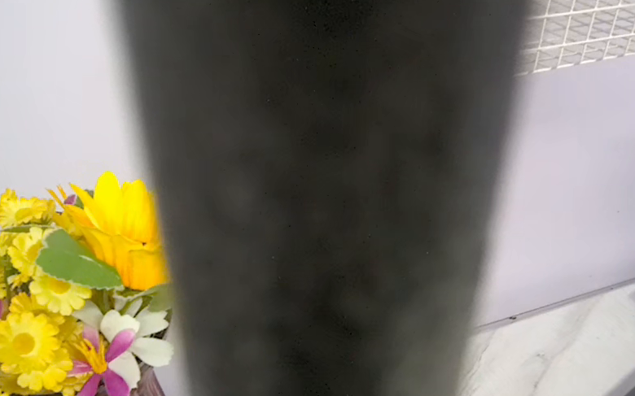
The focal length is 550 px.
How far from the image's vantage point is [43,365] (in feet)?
0.683

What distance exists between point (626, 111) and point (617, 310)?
0.201m

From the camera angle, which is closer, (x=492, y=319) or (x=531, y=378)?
(x=531, y=378)

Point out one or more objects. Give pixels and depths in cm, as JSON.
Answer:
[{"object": "sunflower bouquet", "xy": [52, 320], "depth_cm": 21.5}]

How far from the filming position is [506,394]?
49.2 centimetres

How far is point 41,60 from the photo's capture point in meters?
0.351

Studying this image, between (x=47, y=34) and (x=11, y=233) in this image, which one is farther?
(x=47, y=34)

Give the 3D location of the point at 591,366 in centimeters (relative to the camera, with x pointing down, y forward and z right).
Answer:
(15.8, 52.0, 27.3)

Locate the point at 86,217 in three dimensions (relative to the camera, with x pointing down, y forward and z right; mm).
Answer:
(9, 226, -93)

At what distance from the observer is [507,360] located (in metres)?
0.530

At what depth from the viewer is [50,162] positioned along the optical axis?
1.231 ft

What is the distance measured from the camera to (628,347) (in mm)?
540

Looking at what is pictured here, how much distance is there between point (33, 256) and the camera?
0.674 feet

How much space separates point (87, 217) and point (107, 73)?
0.166 metres

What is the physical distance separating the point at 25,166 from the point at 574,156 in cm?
47.2

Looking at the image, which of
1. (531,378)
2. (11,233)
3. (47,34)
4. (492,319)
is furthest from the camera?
(492,319)

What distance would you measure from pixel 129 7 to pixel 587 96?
0.539m

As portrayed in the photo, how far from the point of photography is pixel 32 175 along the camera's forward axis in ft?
1.232
